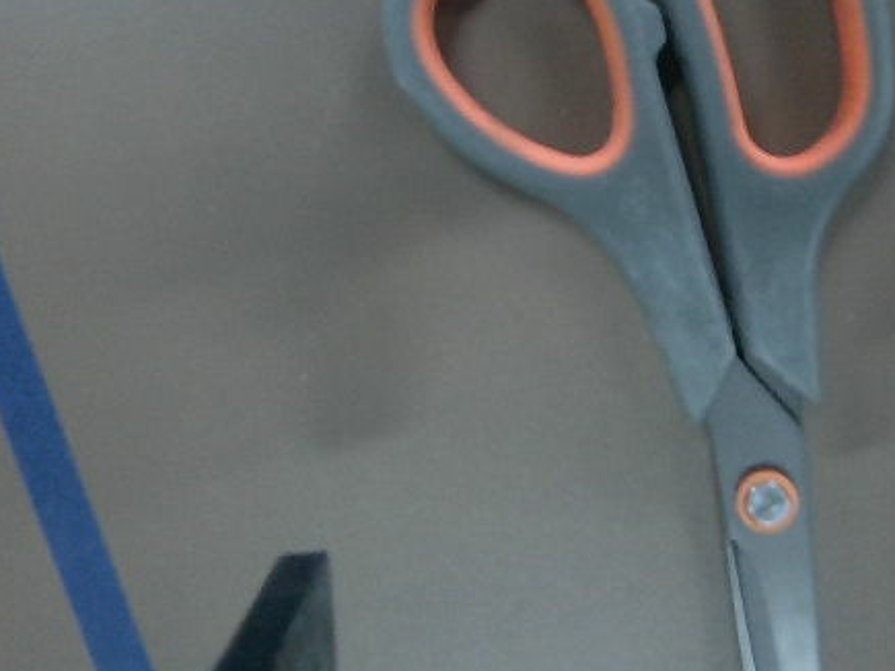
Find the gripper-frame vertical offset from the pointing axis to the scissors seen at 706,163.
up: 6.8 cm

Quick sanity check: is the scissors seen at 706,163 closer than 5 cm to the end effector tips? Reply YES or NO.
NO

